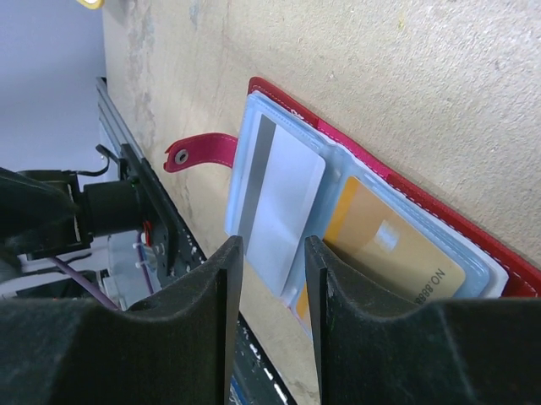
Measured from the camera, the spot at (x=95, y=198) is 0.358m away.
The range from the camera to the spot at (x=138, y=251) is 0.477m.
A straight line from the spot at (x=221, y=191) to the spot at (x=138, y=251) would be 0.293m long.
Between the spot at (x=221, y=191) and the spot at (x=140, y=207), the object deeper in the scene is the spot at (x=140, y=207).
From the camera's viewpoint, the closer of the spot at (x=387, y=239) and the spot at (x=134, y=209) is the spot at (x=387, y=239).
The z-distance from the camera to the spot at (x=205, y=309) is 0.074m.
